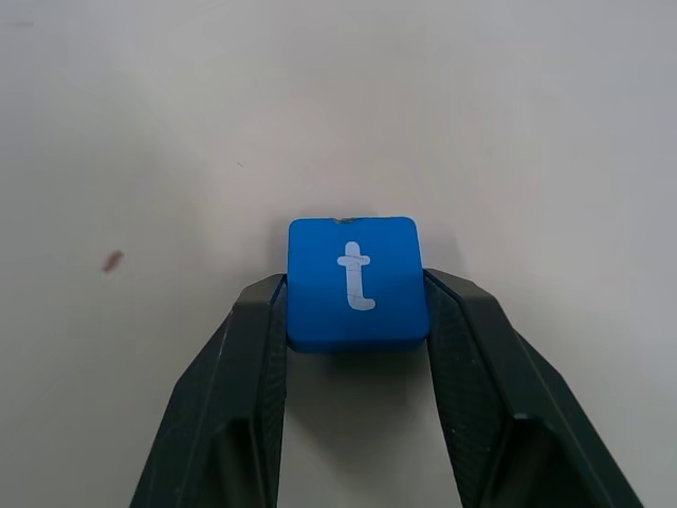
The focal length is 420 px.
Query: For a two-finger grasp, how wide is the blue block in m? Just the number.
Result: 0.030
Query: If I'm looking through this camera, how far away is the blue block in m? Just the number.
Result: 0.092
